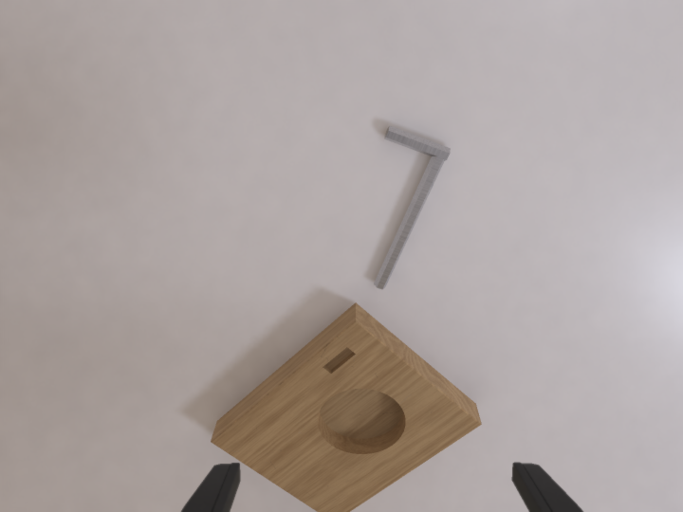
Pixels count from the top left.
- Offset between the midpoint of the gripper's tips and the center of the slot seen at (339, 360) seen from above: 6.3cm
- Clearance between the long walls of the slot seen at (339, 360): 0.5cm
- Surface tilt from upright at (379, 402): 90°
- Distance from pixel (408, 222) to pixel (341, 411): 10.8cm
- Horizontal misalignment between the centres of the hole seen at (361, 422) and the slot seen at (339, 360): 3.9cm
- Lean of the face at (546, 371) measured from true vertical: 90°
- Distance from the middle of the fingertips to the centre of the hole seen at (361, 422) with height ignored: 9.9cm
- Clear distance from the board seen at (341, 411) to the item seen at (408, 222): 1.4cm
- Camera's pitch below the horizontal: 63°
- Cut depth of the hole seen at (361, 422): 1.0cm
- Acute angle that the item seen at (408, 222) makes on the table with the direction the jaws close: 70°
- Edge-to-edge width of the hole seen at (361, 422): 4.2cm
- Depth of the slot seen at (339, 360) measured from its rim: 0.3cm
